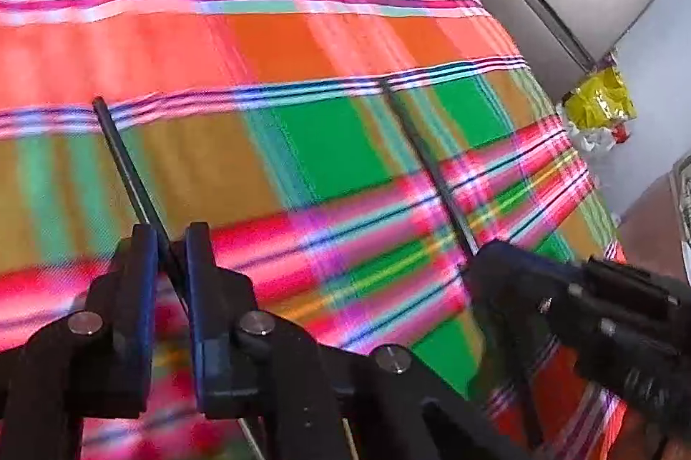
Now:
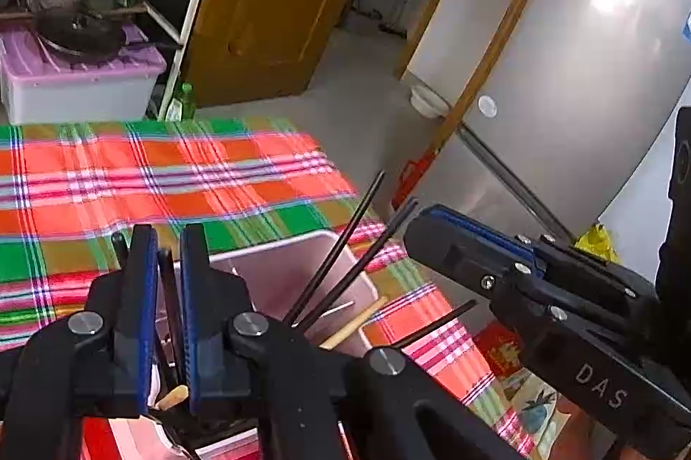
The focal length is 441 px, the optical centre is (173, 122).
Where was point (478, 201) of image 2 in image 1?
[485, 4]
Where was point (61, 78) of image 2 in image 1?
out of view
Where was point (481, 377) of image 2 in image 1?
[510, 51]
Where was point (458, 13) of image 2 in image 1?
out of view
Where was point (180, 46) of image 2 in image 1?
out of view
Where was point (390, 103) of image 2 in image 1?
out of view
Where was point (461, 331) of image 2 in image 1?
out of view
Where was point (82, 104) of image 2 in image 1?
out of view
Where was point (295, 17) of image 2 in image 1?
out of view
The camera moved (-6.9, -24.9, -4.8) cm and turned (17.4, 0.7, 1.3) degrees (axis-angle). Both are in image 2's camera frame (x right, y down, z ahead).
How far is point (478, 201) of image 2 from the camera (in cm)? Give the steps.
Same point in image 1: (485, 4)
Lens distortion: too large to triangulate
Estimated depth ~ 96.5 cm
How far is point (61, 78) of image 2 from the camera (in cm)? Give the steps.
Same point in image 1: out of view, so can't triangulate
Estimated depth ~ 128.7 cm
